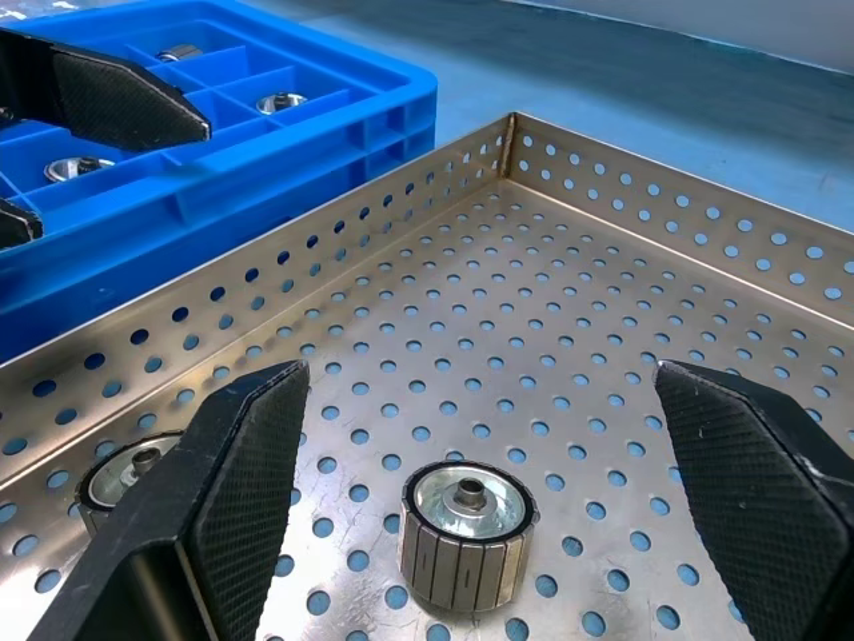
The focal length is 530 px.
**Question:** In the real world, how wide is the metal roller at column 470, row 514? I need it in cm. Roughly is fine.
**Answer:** 3

